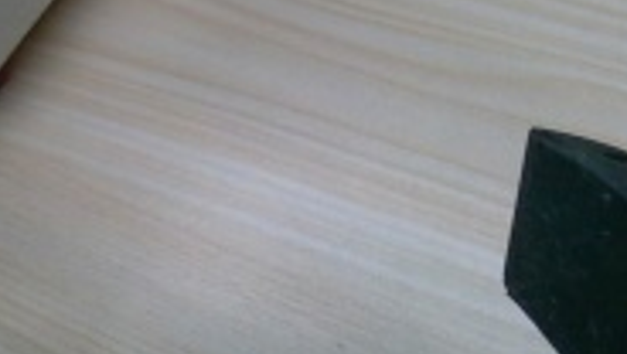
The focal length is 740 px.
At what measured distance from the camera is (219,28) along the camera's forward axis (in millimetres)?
202

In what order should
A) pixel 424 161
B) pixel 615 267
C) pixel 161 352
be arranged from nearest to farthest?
pixel 615 267
pixel 161 352
pixel 424 161

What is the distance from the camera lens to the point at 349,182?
0.18m

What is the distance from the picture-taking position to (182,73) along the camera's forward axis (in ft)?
0.63

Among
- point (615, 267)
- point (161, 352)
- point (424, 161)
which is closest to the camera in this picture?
point (615, 267)

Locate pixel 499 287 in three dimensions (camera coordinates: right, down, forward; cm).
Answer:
(3.8, 2.3, 17.1)

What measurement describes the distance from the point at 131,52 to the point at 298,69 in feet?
0.15

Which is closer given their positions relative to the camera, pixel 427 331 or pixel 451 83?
pixel 427 331

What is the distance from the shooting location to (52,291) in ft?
0.51

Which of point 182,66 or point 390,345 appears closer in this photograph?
point 390,345

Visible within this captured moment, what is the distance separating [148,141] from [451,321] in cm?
7.9

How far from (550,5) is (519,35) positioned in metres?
0.02

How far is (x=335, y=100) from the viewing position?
0.634 feet

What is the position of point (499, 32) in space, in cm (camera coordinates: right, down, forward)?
(4.9, -4.0, 21.3)

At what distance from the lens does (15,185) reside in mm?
167

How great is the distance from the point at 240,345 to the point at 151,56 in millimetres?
82

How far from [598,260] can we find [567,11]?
14.9 cm

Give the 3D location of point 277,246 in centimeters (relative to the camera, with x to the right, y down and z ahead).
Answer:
(-0.9, 1.5, 16.8)

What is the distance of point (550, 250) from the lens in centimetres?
9.4

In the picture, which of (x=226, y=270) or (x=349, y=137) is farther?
(x=349, y=137)

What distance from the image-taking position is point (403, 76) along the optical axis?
7.88 inches

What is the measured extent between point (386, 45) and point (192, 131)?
0.195 ft

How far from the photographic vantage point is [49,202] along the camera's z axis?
0.545 ft
